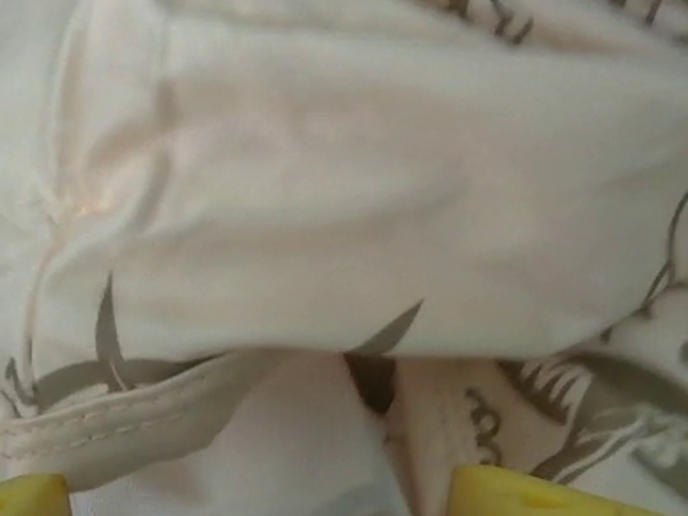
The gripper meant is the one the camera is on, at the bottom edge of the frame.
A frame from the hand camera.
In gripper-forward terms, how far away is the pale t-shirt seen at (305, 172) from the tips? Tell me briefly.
About 2.4 cm.
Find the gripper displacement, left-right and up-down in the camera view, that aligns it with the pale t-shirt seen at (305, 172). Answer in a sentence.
It needs 0.6 cm to the right and 3.9 cm up.
